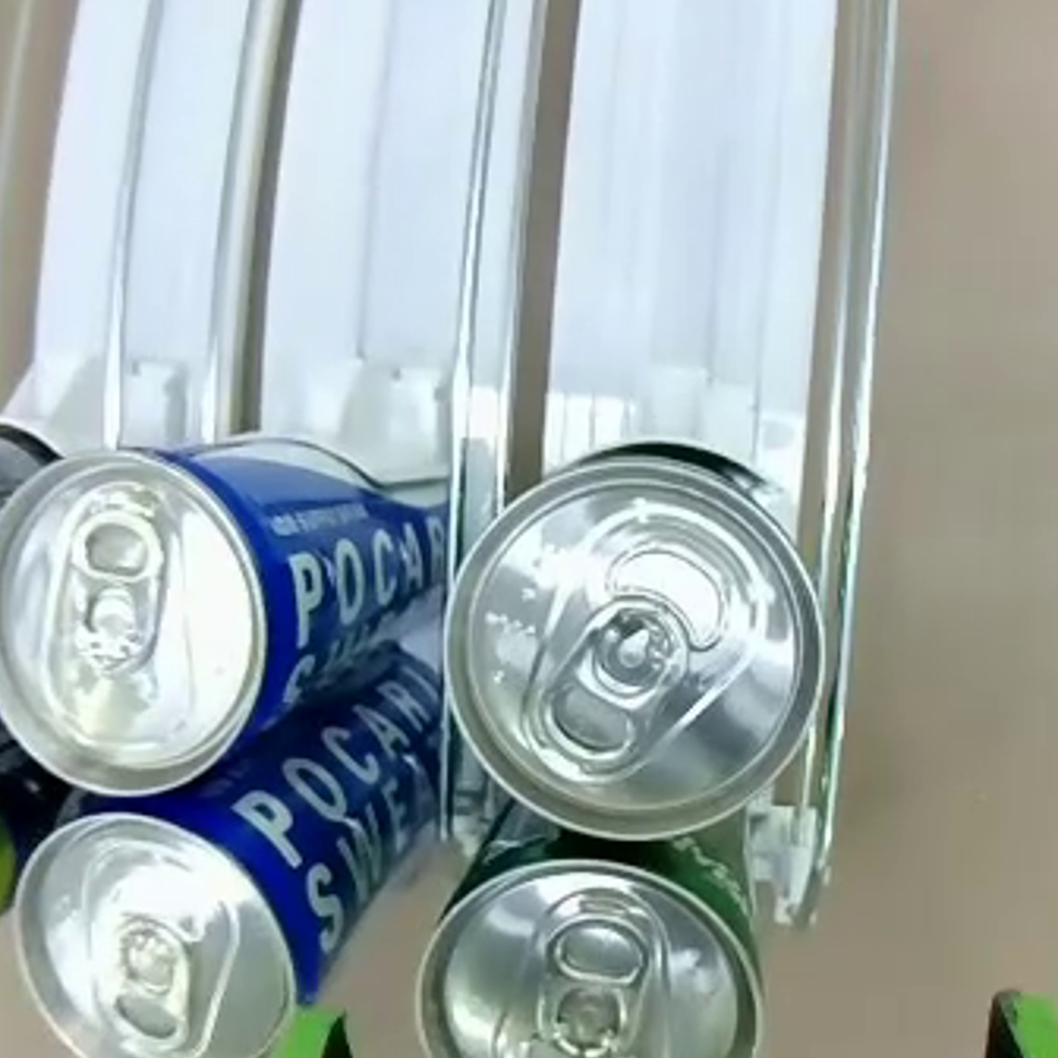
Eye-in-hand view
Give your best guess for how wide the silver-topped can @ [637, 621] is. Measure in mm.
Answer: Around 51 mm, I'd say.
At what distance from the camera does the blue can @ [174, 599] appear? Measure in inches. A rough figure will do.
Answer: Somewhere near 6 in.
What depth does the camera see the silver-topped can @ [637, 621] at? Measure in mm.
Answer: 151 mm, roughly.
